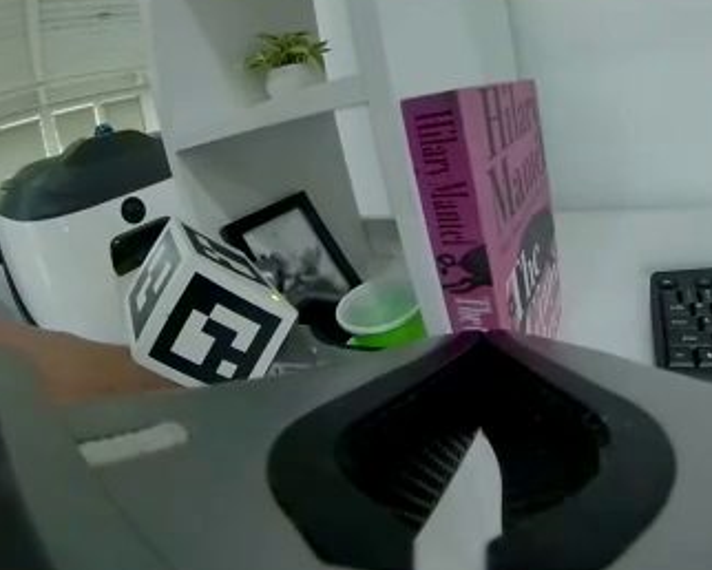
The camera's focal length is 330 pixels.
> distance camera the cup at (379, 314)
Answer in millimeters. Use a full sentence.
The cup at (379, 314) has a depth from the camera of 305 millimeters.
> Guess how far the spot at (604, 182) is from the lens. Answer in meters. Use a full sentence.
Relative to the camera, the spot at (604, 182) sits at a depth of 0.298 meters.
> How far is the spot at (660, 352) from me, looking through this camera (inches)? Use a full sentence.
The spot at (660, 352) has a depth from the camera of 7.8 inches.
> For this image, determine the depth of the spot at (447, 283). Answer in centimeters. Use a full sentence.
In this image, the depth of the spot at (447, 283) is roughly 17.6 centimeters.
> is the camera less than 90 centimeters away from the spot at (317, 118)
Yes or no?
Yes.
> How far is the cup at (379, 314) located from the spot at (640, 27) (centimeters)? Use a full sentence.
The direct distance between the cup at (379, 314) and the spot at (640, 27) works out to 38.5 centimeters.
